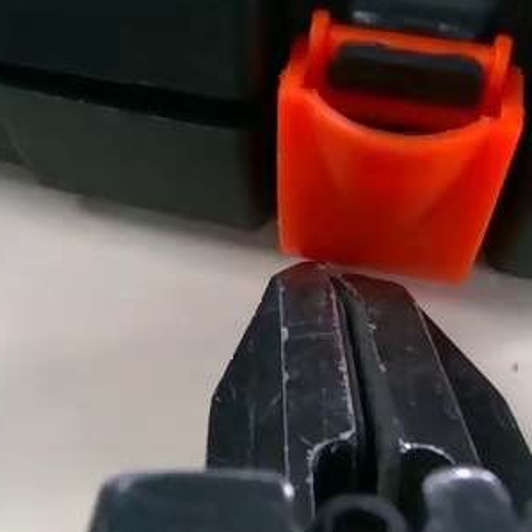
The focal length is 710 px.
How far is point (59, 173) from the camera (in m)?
0.105
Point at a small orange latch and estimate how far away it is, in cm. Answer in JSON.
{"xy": [392, 169], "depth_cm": 7.6}
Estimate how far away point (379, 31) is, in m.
0.077
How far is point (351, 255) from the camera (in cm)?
8.8
